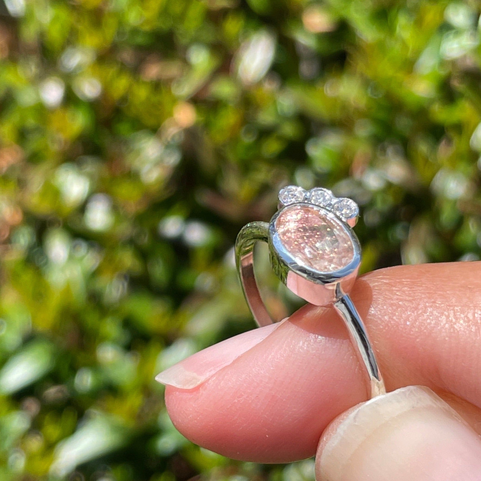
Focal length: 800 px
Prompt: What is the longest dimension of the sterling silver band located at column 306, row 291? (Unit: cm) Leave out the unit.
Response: 2.1

